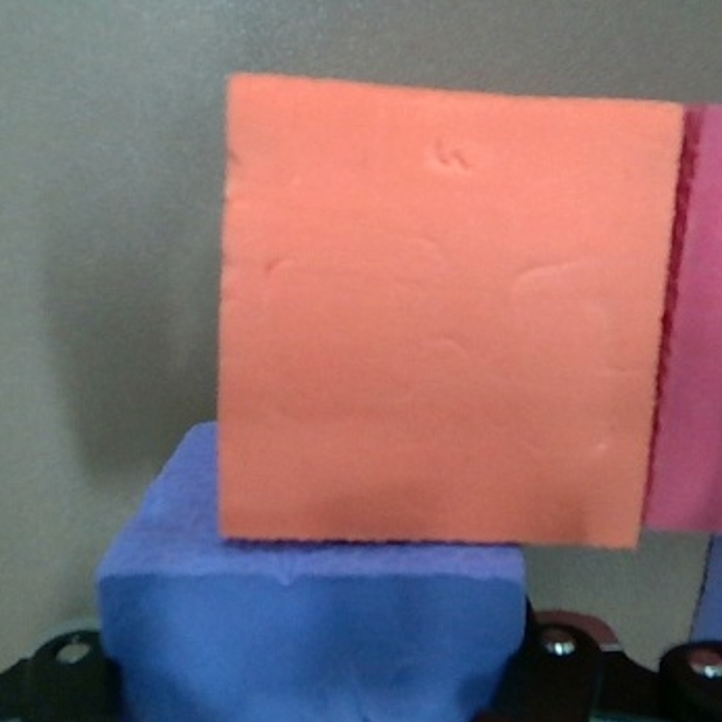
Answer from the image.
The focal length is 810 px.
The estimated width of the orange block near (448,256) is 0.06 m.
The orange block near (448,256) is at a depth of 0.10 m.
